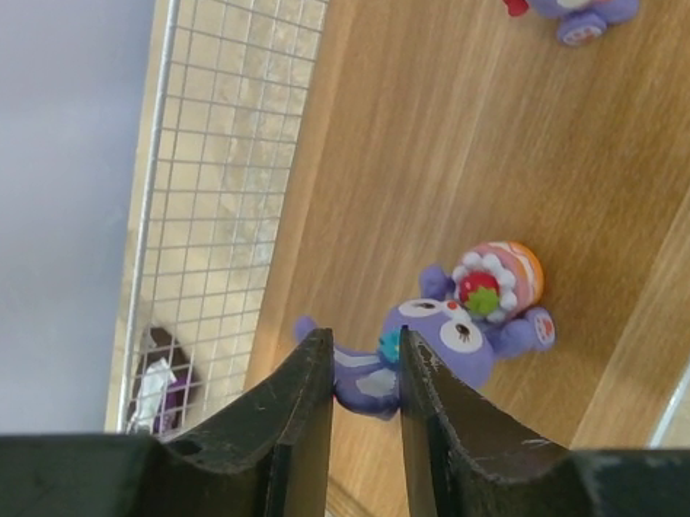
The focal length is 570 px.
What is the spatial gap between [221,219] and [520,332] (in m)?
0.209

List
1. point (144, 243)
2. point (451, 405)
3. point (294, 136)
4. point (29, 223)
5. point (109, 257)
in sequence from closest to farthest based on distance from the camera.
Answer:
point (451, 405), point (144, 243), point (294, 136), point (29, 223), point (109, 257)

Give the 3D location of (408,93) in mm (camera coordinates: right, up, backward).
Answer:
(26, 66, -231)

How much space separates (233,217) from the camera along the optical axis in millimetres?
337

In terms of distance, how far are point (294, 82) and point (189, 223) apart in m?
0.127

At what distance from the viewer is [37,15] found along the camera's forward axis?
14.47 inches

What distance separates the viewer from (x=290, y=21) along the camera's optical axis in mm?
289

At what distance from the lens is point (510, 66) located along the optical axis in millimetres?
199

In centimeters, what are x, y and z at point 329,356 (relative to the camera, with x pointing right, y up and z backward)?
(-0.4, -2.3, -13.8)

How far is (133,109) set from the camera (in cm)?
42.7

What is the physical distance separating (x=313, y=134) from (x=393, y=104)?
49mm

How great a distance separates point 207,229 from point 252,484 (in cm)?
31.2

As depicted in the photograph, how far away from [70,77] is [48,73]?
0.014 meters

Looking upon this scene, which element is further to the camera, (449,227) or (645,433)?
(449,227)

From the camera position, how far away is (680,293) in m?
0.166

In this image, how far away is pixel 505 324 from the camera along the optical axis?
18.9 cm

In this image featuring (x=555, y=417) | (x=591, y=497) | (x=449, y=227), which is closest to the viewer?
(x=591, y=497)

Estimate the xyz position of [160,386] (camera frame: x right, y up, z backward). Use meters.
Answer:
(-0.118, -0.082, -0.370)

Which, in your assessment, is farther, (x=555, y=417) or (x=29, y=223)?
(x=29, y=223)

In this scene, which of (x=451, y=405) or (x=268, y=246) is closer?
(x=451, y=405)

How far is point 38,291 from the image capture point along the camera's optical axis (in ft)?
1.444

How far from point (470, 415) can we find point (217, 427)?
38 mm

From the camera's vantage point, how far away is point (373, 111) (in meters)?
0.244
